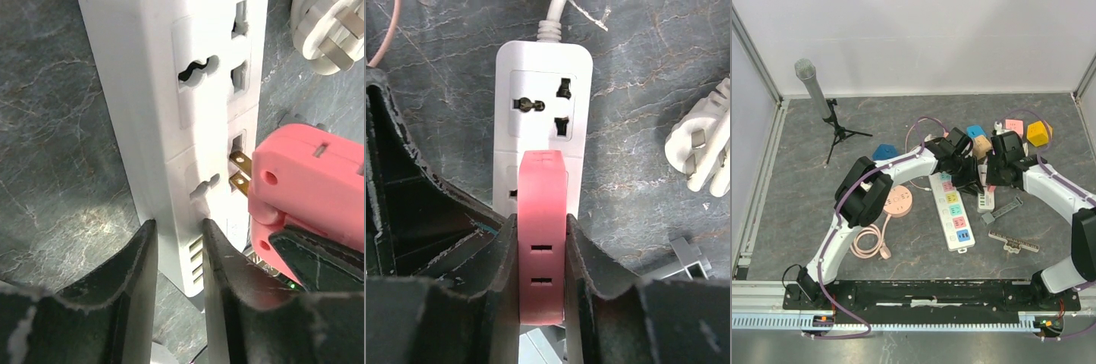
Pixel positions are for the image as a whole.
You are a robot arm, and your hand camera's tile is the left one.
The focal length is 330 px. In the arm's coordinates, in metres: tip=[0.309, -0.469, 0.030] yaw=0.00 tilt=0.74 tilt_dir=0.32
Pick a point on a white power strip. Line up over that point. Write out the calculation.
White power strip: pixel (159, 114)
Going straight down, the gripper lands at: (178, 224)
Gap right in the image ~ -0.015 m
Gap up in the image ~ 0.063 m
Image right, in the arm's axes = (cos(yaw), sin(yaw)) = (cos(0.00), sin(0.00)) = (1.000, 0.000)
Image up, in the arm's axes = (-sin(yaw), cos(yaw)) = (0.000, 1.000)
Move = gap right * image right + gap up * image up = -0.015 * (1.000, 0.000) + 0.063 * (0.000, 1.000) = (-0.015, 0.063) m
Target = tip + move = (0.309, -0.469) + (-0.015, 0.063) = (0.294, -0.406) m
Distance to move = sqrt((-0.015)**2 + 0.063**2) = 0.065 m
Lined up already (within 0.02 m)? 0.065 >= 0.02, so no
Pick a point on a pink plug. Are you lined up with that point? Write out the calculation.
Pink plug: pixel (341, 197)
Going straight down, the gripper lands at: (178, 224)
Gap right in the image ~ 0.010 m
Gap up in the image ~ 0.048 m
Image right, in the arm's axes = (cos(yaw), sin(yaw)) = (cos(0.00), sin(0.00)) = (1.000, 0.000)
Image up, in the arm's axes = (-sin(yaw), cos(yaw)) = (0.000, 1.000)
Move = gap right * image right + gap up * image up = 0.010 * (1.000, 0.000) + 0.048 * (0.000, 1.000) = (0.010, 0.048) m
Target = tip + move = (0.309, -0.469) + (0.010, 0.048) = (0.319, -0.421) m
Distance to move = sqrt(0.010**2 + 0.048**2) = 0.049 m
Lined up (within 0.02 m)? 0.049 >= 0.02, so no
